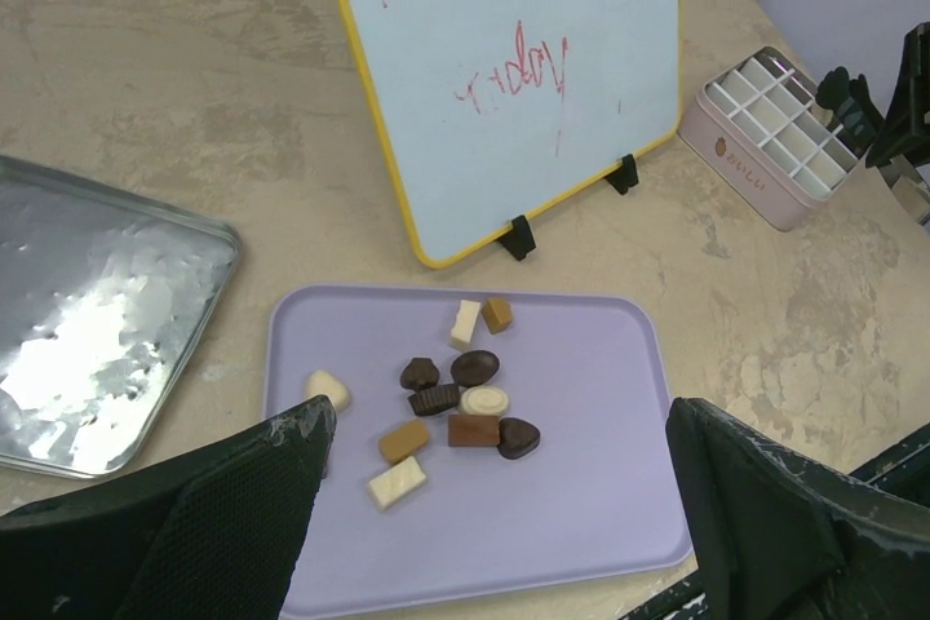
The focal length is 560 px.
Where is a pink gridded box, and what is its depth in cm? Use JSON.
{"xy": [752, 129], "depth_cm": 61.4}
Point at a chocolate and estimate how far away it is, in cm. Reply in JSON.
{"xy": [474, 367], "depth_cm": 40.7}
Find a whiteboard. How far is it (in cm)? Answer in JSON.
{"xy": [523, 87], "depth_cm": 42.8}
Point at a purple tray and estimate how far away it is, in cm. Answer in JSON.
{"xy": [566, 516], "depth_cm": 39.9}
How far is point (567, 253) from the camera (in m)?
0.508
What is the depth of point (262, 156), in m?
0.449
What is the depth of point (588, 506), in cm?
40.8
